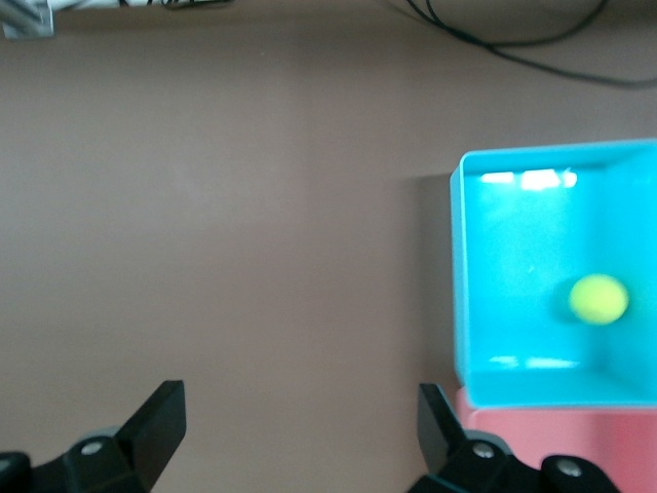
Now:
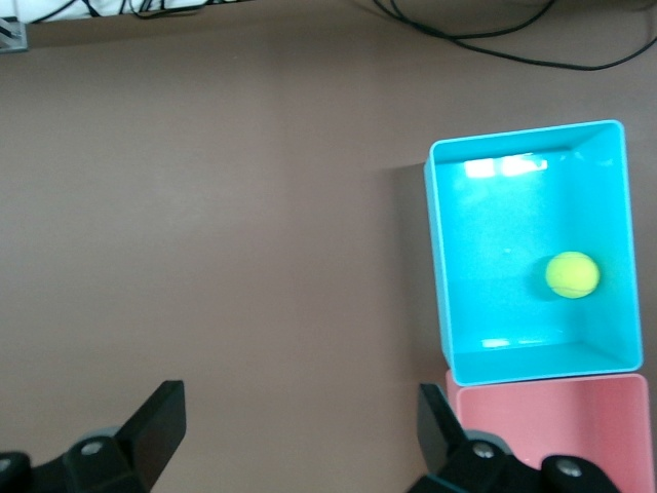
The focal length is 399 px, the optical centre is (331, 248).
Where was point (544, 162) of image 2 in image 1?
[572, 178]
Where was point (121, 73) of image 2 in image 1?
[146, 63]
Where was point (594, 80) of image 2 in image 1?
[635, 97]
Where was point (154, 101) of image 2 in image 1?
[178, 93]
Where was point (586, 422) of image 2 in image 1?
[603, 453]
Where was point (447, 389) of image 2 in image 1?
[456, 404]
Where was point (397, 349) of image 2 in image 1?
[410, 363]
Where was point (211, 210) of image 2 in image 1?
[229, 208]
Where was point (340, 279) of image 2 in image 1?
[355, 287]
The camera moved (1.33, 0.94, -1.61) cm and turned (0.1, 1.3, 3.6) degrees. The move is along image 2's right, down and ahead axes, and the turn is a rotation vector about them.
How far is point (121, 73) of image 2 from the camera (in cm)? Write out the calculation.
In image 1: (146, 63)
Lens distortion: small
Corrected for the turn = (146, 63) rotated by (-0.1, -1.3, -3.6) degrees = (124, 74)
Parallax in x = 124 − 121 = 3 px, too small to triangulate
Depth ≈ 61.1 cm
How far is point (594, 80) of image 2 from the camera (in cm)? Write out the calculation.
In image 1: (635, 97)
Lens distortion: small
Corrected for the turn = (635, 97) rotated by (-0.1, -1.3, -3.6) degrees = (611, 82)
Parallax in x = 611 − 594 = 17 px
Pixels from centre = 611 − 331 = 280 px
Depth = (focal length × move right − pixels from centre × move ahead) / parallax = (399 × 1.33 − 280 × (-1.61)) / 17 = (530.67 − (-450.8)) / 17 = 981.47 / 17 = 57.7 cm
